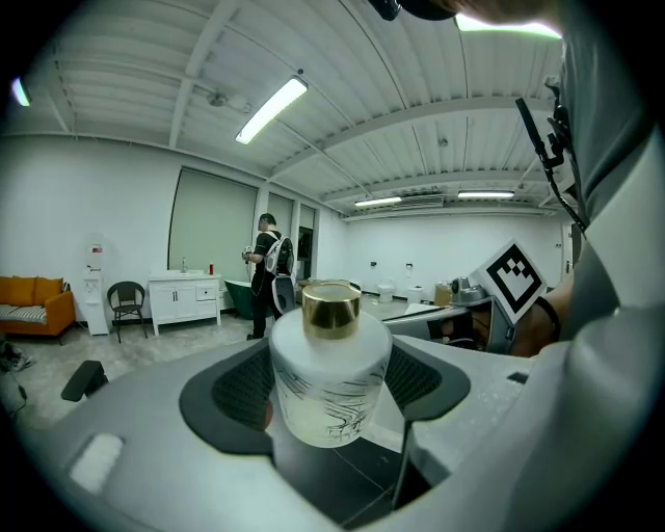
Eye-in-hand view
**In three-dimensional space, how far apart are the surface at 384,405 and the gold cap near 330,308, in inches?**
23.5

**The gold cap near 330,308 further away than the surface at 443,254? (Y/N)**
N

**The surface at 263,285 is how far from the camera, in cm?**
166.7

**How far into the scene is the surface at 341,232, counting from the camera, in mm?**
5492

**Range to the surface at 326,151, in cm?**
209.9

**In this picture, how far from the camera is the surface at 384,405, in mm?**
404

